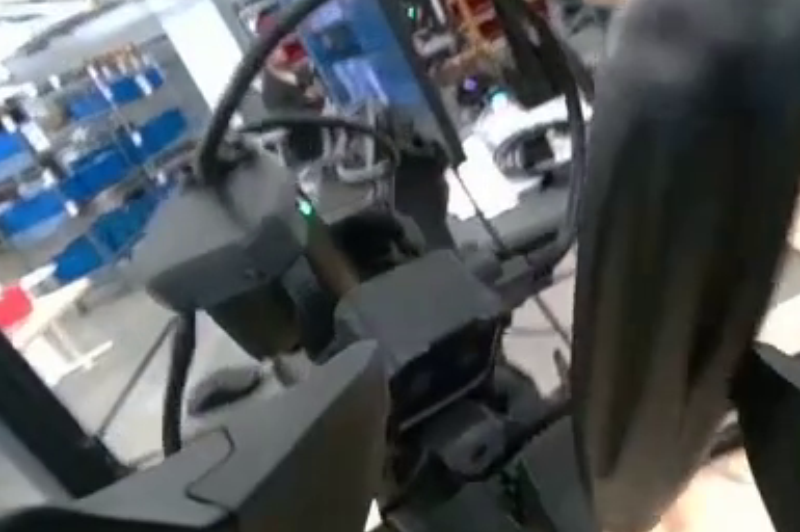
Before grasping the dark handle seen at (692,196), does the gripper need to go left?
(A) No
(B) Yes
A
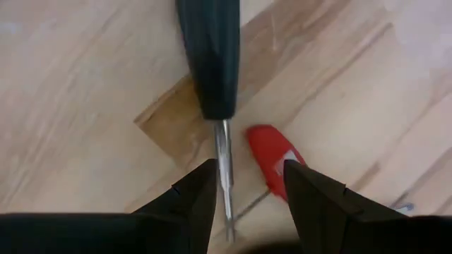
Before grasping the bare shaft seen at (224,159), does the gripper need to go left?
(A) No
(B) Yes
B
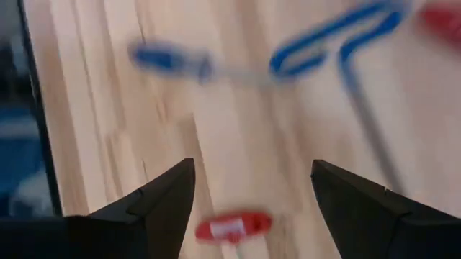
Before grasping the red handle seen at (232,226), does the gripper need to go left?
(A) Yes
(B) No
A
